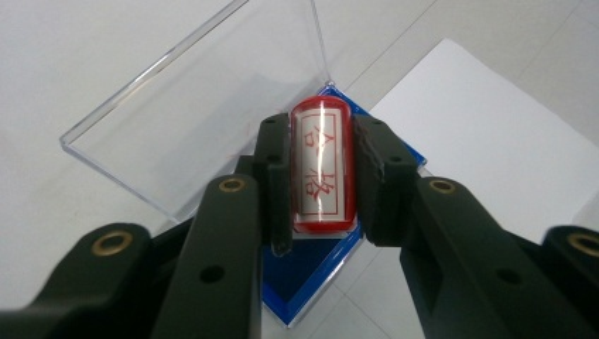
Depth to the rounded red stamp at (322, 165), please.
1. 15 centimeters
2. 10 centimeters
2. 10 centimeters
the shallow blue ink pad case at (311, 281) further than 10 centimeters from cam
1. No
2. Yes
2. Yes
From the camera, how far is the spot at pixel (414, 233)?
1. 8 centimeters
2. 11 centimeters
1. 8 centimeters
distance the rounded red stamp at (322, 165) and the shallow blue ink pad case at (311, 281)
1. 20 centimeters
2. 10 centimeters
2. 10 centimeters
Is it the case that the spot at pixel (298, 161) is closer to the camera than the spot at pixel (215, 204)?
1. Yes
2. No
2. No
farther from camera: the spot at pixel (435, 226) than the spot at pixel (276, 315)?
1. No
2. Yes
1. No
